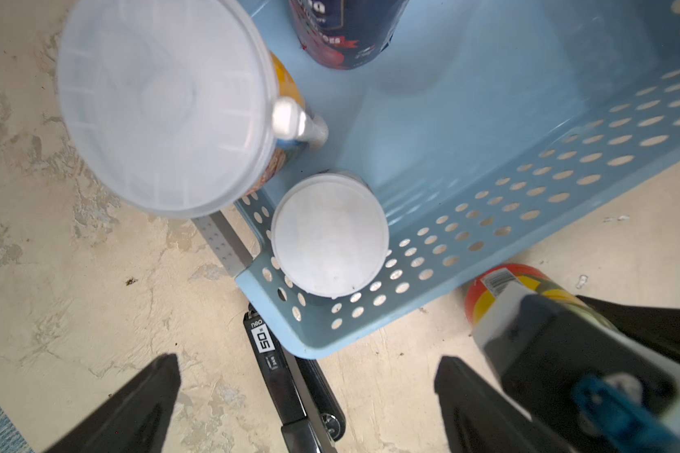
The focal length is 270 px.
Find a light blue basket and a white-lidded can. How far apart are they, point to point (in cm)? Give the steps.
Light blue basket: at (533, 95), depth ≈ 19.0 cm
White-lidded can: at (329, 224), depth ≈ 14.8 cm
Offset across the image ≈ 16.7 cm
Depth offset = 19.0 − 14.8 = 4.2 cm
Total distance = √(offset across the image² + depth offset²) = √(16.7² + 4.2²) = 17.2 cm
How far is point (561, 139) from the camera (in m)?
0.191
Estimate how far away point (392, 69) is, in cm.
19.6
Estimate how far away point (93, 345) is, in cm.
28.0
